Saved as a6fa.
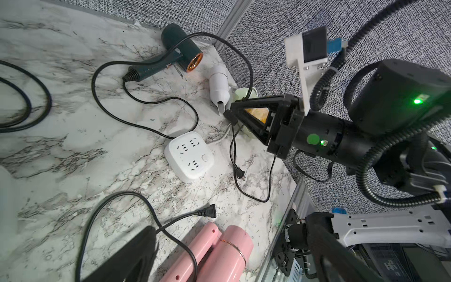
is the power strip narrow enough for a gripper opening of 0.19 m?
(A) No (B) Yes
(B) Yes
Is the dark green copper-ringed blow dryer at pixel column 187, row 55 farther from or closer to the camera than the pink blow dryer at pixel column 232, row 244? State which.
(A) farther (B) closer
(A) farther
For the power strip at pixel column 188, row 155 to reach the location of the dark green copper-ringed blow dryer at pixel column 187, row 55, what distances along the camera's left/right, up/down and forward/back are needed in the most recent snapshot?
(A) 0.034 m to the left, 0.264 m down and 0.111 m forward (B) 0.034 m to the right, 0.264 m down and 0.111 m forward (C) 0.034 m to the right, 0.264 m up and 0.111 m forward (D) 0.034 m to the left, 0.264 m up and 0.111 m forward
(D) 0.034 m to the left, 0.264 m up and 0.111 m forward
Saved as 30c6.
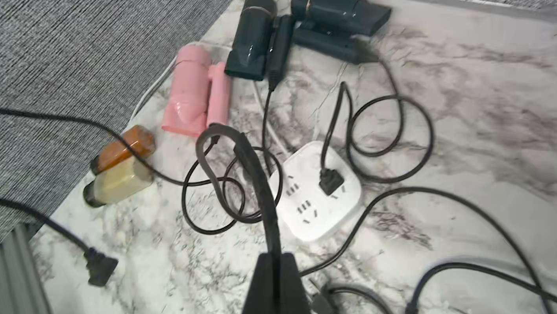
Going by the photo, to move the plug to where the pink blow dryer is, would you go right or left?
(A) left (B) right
(B) right
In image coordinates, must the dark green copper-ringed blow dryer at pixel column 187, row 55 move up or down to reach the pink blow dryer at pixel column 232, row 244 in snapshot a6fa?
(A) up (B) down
(B) down
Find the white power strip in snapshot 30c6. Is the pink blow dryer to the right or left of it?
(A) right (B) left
(B) left
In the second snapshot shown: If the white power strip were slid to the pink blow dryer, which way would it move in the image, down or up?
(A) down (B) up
(B) up
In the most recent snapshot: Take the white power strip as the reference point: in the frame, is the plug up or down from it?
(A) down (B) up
(A) down
